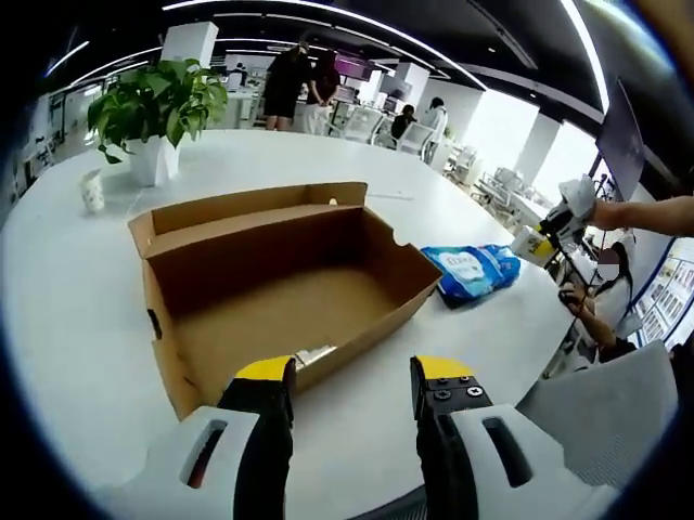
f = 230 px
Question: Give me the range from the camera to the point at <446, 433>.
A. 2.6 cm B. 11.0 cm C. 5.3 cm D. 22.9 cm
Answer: C

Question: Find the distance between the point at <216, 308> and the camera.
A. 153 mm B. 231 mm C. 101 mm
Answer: B

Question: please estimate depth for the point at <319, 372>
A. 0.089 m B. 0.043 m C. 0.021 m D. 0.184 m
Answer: D

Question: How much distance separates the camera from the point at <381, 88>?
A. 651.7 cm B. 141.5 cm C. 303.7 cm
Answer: C

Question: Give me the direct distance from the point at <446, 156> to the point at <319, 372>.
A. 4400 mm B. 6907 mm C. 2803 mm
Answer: A

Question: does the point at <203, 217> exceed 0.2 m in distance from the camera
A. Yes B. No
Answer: A

